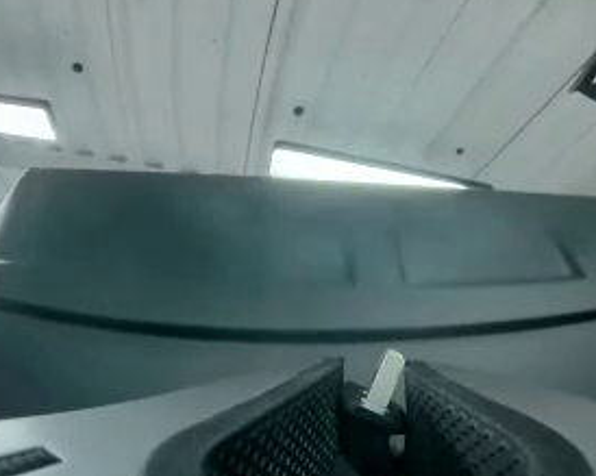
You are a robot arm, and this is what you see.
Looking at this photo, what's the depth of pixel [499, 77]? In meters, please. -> 1.142 meters
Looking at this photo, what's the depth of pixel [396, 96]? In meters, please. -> 1.344 meters
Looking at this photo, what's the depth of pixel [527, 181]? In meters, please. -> 1.538 meters
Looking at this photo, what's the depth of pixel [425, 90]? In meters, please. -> 1.284 meters
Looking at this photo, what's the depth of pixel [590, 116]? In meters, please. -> 1.061 meters
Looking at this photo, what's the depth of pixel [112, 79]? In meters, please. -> 1.395 meters
